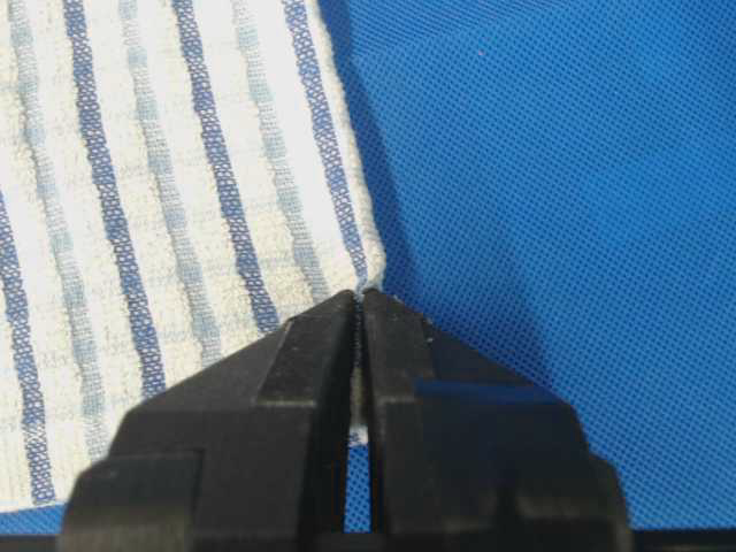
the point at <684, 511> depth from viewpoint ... 16.4 centimetres
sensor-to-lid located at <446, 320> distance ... not in this picture
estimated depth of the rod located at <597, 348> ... not in the image
